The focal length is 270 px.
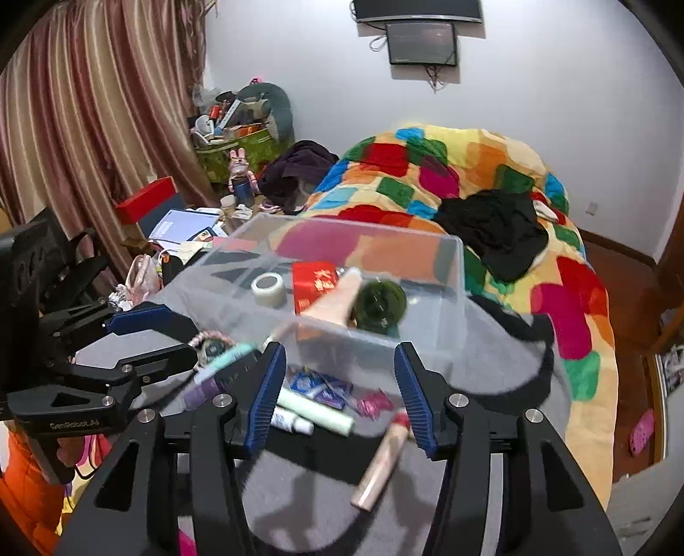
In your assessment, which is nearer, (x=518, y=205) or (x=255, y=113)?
(x=518, y=205)

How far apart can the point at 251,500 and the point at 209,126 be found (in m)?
2.168

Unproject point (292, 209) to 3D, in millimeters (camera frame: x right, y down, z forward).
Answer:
(-197, -275, 1030)

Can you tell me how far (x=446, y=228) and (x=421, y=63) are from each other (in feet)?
4.111

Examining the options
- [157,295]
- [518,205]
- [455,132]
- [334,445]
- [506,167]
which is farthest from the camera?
[455,132]

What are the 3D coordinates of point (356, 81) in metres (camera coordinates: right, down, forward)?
(0.098, -1.258, 1.358)

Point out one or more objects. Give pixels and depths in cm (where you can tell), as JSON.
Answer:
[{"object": "blue packet", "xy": [319, 388], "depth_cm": 20.9}, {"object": "red band", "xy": [402, 419]}]

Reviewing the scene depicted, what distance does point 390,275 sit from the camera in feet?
1.058

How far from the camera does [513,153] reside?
654 millimetres

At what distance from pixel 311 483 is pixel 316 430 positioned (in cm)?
4.5

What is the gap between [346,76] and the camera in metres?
1.356

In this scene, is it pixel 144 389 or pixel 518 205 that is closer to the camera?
pixel 144 389

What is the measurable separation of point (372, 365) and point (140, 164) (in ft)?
6.323

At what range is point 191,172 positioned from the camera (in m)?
1.594

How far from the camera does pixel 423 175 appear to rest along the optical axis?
73.5cm

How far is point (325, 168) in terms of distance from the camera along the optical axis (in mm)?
974

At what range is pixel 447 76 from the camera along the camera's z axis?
113.3 centimetres

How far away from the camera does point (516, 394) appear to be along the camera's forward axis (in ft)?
0.615
